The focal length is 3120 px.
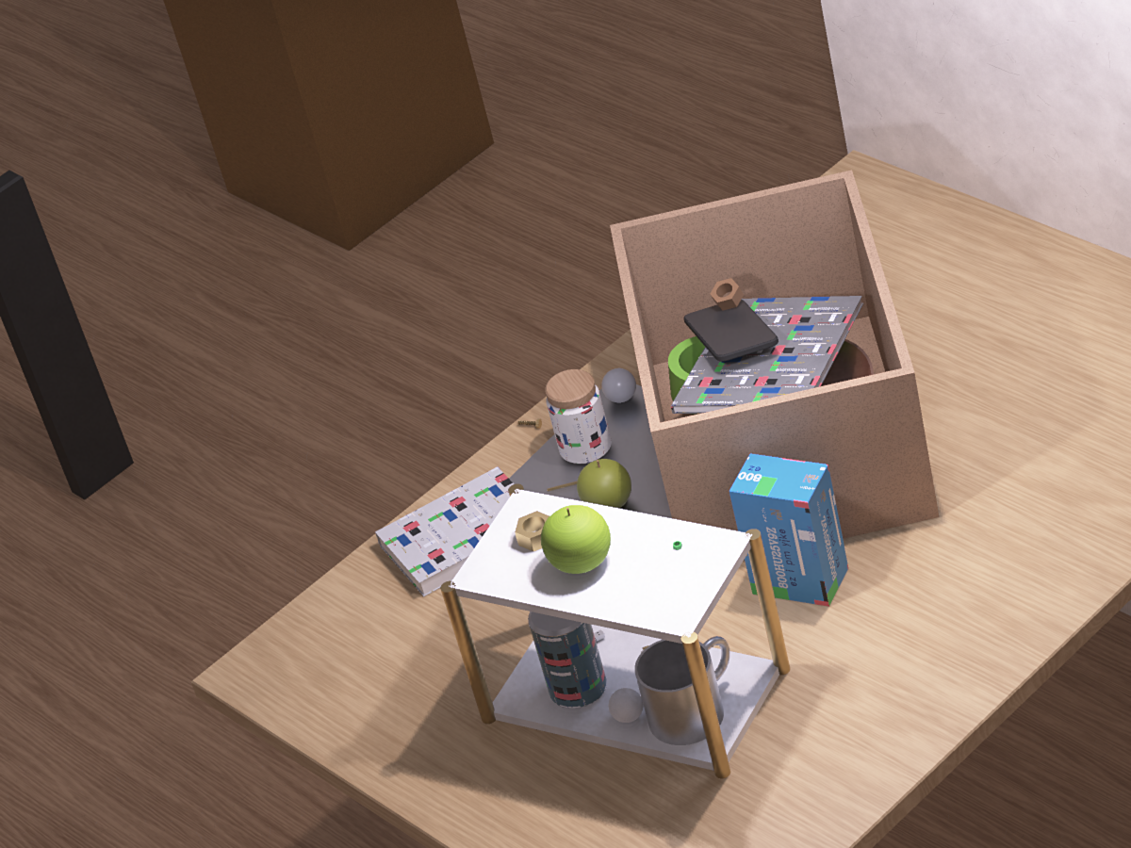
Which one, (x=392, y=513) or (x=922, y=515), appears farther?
(x=392, y=513)

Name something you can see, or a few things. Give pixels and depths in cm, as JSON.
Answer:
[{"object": "book", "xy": [779, 365], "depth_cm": 361.1}]

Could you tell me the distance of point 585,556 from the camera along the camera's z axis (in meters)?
3.308

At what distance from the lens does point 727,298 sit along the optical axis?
371.5 centimetres

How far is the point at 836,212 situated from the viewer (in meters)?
3.798

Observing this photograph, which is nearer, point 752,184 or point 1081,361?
point 1081,361

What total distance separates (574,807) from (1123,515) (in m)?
0.718

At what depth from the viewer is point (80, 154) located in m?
5.805

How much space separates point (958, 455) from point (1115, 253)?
405 mm

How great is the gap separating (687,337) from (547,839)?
2.615 feet

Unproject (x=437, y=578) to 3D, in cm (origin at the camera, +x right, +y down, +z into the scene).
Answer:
(-15.0, 18.2, 367.9)

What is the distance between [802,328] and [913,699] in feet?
1.662

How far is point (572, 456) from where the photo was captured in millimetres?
3793

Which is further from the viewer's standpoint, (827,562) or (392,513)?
(392,513)

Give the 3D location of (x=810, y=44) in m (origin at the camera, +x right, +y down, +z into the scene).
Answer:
(0.438, -0.679, 5.594)

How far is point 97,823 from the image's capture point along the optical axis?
4.461m

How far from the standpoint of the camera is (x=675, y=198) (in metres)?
5.324

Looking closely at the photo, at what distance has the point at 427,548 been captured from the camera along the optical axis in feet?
12.166
